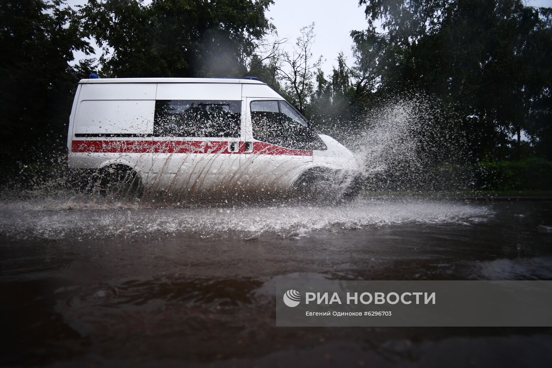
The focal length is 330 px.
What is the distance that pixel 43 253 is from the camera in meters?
2.41

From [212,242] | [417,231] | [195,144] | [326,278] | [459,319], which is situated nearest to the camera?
[459,319]

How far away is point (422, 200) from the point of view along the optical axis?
7969 millimetres

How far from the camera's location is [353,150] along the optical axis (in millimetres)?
7512

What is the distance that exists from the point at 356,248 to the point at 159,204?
433cm

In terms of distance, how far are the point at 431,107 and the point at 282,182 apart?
13220mm

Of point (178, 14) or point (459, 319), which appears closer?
point (459, 319)

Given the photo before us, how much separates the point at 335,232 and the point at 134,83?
5.12m

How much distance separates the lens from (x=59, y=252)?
8.00ft

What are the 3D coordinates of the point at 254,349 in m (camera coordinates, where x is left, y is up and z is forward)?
(0.08, -0.59, 1.19)

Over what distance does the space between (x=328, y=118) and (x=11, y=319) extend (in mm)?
18210

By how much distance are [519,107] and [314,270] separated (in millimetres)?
21763

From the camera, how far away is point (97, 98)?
627 cm

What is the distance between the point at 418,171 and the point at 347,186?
30.4 feet

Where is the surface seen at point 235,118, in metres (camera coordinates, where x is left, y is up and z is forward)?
(0.74, 1.20, 6.10)

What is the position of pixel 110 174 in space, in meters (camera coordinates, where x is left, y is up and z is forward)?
(2.98, 0.18, 5.97)

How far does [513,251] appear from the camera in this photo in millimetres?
2662

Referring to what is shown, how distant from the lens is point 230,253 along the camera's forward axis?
2.41 meters

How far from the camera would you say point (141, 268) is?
80.3 inches

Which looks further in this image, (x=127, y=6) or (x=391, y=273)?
(x=127, y=6)

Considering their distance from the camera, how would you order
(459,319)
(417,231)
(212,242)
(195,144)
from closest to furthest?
1. (459,319)
2. (212,242)
3. (417,231)
4. (195,144)

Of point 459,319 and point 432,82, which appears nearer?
point 459,319

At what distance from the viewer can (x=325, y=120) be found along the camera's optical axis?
17.9 meters
